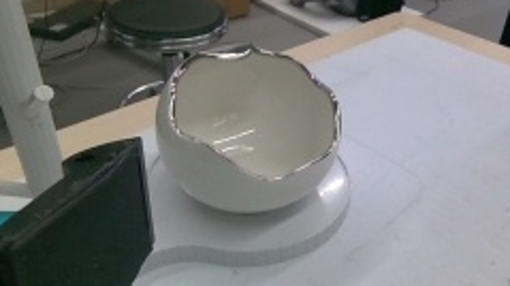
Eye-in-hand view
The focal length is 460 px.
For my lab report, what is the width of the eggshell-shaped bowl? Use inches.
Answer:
Approximately 5.0 in.
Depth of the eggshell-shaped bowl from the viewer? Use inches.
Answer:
Depth: 15.0 in.
